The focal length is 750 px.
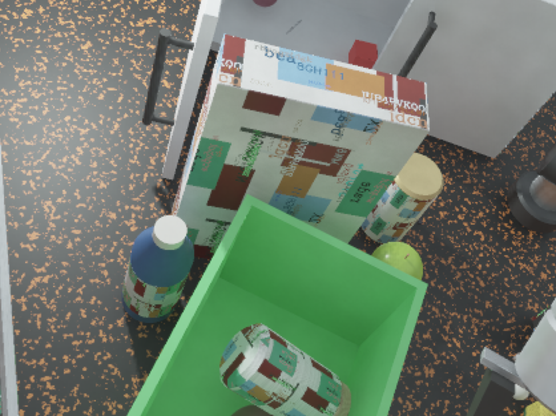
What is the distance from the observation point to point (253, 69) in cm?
63.3

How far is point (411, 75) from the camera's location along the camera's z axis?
97.8cm

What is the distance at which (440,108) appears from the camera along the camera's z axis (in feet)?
3.339

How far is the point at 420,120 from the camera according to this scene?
0.655 m

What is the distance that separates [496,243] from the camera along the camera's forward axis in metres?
1.006

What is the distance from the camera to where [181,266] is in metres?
0.740

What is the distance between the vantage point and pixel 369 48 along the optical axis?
1057mm

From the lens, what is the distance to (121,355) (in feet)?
2.645
